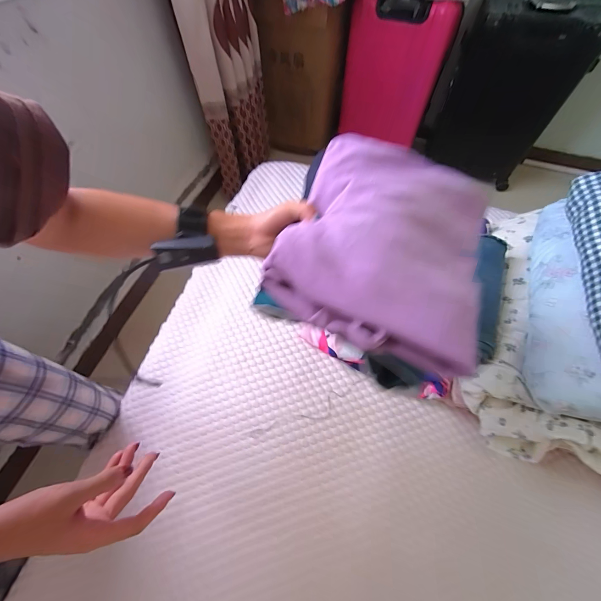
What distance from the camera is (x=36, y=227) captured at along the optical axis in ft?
0.856

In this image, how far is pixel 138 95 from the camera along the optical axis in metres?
0.982

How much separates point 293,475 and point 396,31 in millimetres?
1461

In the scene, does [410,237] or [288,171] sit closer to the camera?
[410,237]

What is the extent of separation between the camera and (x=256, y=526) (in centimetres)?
50.5

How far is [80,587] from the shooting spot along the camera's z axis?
47.5 cm

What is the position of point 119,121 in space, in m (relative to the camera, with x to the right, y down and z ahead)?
(-0.656, -0.648, 1.028)

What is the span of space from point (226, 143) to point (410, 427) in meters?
1.192

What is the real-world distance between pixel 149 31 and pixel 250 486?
1.215 metres

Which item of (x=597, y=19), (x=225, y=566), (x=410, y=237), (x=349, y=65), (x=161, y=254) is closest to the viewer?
(x=410, y=237)

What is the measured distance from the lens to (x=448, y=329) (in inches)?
9.10

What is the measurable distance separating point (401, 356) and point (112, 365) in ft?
4.146

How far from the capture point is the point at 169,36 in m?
0.849

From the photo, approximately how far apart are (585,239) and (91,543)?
732 millimetres

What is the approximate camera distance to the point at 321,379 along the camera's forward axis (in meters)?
0.615

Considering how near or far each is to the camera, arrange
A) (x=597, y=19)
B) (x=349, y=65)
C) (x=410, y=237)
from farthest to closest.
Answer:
1. (x=349, y=65)
2. (x=597, y=19)
3. (x=410, y=237)

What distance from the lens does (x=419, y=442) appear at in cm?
55.6

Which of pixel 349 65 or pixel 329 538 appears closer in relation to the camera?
pixel 329 538

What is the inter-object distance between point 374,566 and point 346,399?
0.879ft

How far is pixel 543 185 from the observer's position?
1.394 m

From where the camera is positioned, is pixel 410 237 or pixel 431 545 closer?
pixel 410 237

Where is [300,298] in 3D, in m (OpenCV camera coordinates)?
(0.000, -0.001, 0.261)

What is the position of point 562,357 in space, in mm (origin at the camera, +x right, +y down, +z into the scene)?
(383, 84, 415)
